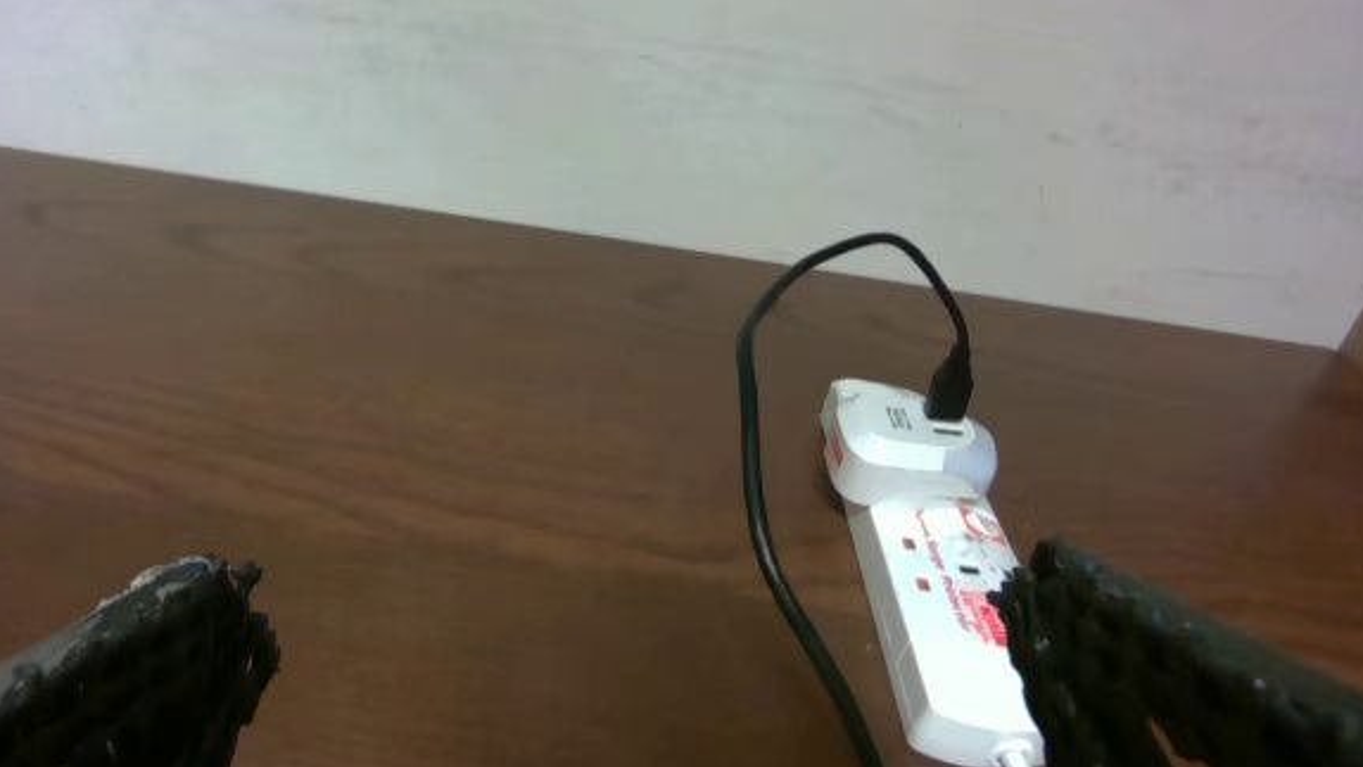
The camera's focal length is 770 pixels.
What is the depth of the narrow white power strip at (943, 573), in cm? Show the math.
Physical size: about 6.3 cm
Endpoints: (867, 588), (1014, 560)
Size in pixels = sqrt((1014 - 867)^2 + (588 - 560)^2) = 150 px
Distance = focal length * physical size / size in pixels = 770 * 6.3 / 150 = 32.3 cm
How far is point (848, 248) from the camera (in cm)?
61.6
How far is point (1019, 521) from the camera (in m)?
0.39
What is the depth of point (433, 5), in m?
0.54
